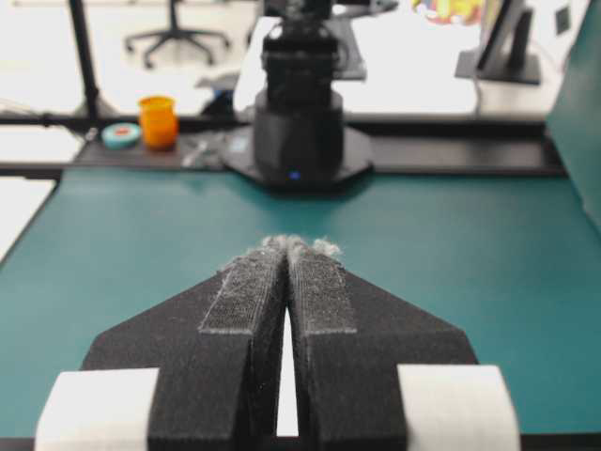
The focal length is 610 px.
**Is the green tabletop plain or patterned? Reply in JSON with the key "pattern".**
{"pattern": "plain"}

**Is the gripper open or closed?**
Closed, or very nearly

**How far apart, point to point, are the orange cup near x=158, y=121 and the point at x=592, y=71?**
60.5 cm

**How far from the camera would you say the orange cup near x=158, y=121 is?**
92.9 cm

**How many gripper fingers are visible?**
Two fingers

